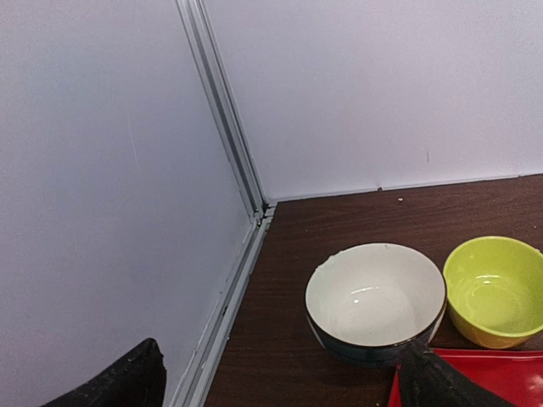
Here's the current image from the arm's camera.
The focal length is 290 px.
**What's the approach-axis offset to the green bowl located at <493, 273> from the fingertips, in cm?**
Roughly 12 centimetres

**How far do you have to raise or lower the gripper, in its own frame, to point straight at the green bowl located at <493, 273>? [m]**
Down 0.06 metres

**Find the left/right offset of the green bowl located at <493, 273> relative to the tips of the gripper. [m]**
Right 0.21 metres

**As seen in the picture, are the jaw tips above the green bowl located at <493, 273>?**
No

